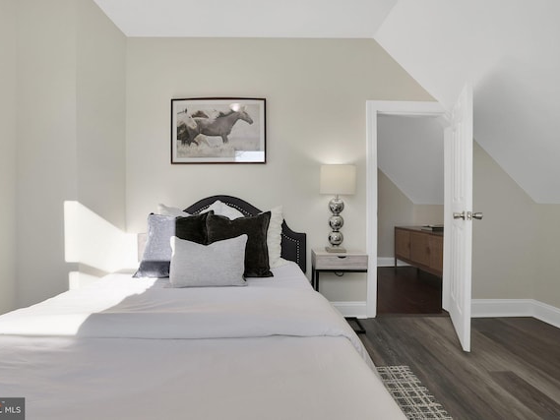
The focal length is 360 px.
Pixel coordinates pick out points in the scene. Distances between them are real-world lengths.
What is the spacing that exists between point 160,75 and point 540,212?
3.88m

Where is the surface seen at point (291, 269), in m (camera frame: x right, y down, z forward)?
(0.09, 0.47, 2.89)

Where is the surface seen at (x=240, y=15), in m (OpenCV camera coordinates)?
(-0.34, -1.66, 3.09)

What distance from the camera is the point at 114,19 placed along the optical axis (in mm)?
3164

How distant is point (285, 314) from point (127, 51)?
3.07 metres

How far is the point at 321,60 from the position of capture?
352cm

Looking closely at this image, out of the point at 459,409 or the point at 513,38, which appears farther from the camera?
the point at 513,38

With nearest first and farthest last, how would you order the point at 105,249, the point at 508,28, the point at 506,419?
the point at 506,419
the point at 508,28
the point at 105,249

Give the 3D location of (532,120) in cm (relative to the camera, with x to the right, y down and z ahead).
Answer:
(196, -69, 287)

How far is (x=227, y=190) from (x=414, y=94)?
203 cm

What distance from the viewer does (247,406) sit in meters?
0.96

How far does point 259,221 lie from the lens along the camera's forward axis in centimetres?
286

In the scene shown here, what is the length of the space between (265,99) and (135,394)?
9.57 ft

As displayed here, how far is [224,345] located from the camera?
1.39 metres

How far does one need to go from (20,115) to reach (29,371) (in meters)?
2.32

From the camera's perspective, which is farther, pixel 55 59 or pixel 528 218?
pixel 528 218

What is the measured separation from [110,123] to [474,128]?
11.0ft

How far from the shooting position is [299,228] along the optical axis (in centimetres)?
350

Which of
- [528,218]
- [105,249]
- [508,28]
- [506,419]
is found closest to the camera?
[506,419]

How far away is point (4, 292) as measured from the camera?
261 cm

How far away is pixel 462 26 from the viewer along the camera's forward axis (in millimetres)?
2665

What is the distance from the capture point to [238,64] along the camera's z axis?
11.4ft
